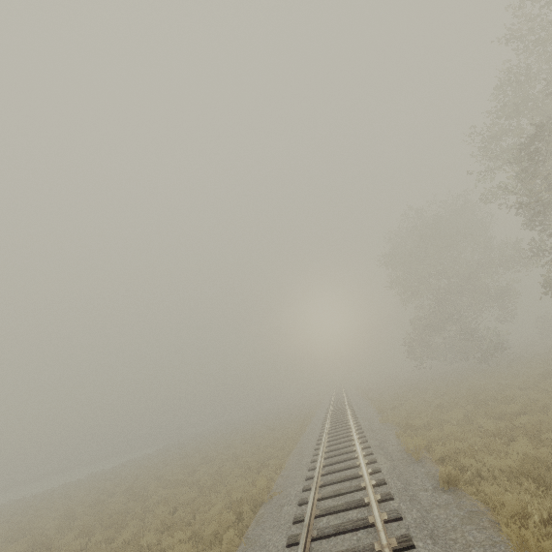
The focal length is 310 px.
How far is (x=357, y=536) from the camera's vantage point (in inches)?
246

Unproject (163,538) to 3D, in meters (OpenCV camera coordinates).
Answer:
(-3.65, 8.49, 10.18)

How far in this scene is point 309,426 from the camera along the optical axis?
976 inches

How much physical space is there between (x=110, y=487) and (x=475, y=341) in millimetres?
31895

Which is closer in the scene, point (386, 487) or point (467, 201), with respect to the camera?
point (386, 487)

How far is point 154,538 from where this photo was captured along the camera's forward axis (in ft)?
33.7

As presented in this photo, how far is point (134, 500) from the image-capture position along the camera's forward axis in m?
17.1

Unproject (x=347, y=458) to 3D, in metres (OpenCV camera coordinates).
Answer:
(2.66, 6.81, 11.70)

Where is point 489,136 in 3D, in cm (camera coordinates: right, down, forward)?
(1255, -823, 1807)

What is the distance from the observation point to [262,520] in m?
8.86

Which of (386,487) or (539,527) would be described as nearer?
(539,527)

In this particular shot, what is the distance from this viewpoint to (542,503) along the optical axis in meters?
6.40

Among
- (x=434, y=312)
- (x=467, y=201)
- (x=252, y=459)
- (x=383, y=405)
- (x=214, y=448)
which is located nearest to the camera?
(x=252, y=459)

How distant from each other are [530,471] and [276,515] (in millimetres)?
6481

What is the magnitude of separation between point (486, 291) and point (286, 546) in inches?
1131

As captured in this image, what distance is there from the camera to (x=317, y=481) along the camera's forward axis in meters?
9.87

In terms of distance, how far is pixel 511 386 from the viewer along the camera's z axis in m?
17.7

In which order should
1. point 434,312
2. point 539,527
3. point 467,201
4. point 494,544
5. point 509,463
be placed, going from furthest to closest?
point 467,201, point 434,312, point 509,463, point 539,527, point 494,544

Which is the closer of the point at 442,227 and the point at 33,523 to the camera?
the point at 33,523

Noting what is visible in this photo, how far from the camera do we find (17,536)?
641 inches

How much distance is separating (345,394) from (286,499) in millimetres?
34579
